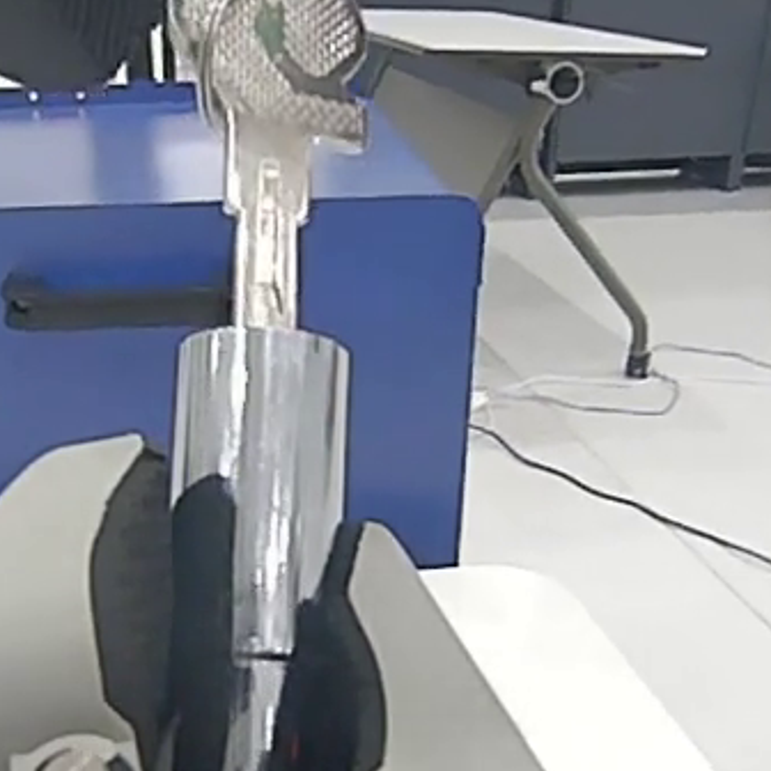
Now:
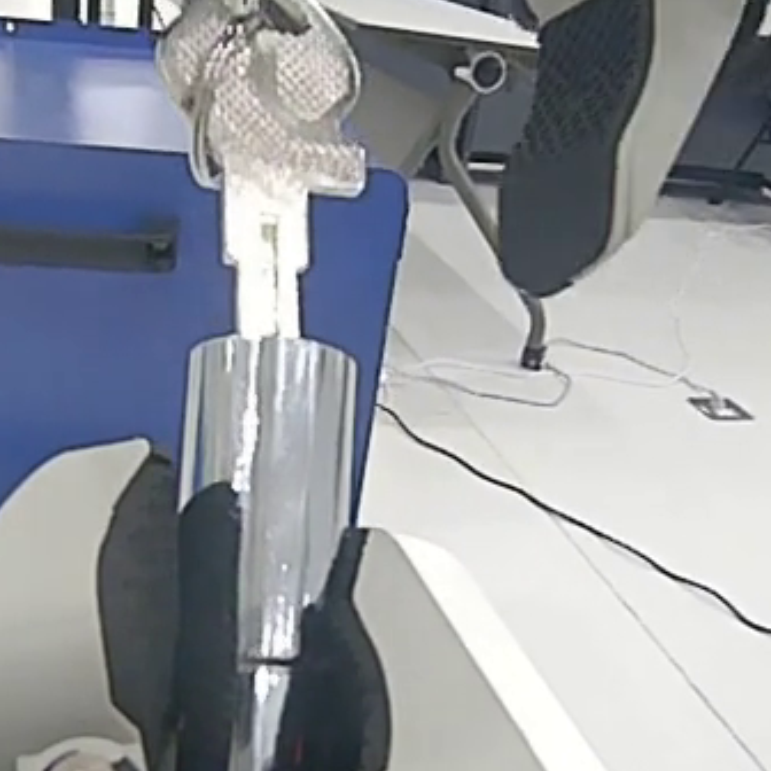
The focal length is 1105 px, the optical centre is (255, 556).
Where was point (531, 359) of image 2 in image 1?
[635, 367]
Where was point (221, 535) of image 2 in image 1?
moved
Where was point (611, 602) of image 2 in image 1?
[741, 613]
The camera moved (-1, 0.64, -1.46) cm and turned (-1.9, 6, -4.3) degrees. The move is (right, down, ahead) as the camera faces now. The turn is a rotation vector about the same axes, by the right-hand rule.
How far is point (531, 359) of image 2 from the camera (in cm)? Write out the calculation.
Match in image 1: (635, 367)
Lens distortion: small
Corrected for the turn = (635, 367) rotated by (1.9, -6, 4.3) degrees = (525, 360)
Disparity in x = 525 - 531 = -6 px, too small to triangulate
Depth by eye ≈ 276.0 cm
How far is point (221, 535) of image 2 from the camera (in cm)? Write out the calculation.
Match in image 1: it moved, so can't triangulate
Depth by eye ≈ 11.2 cm
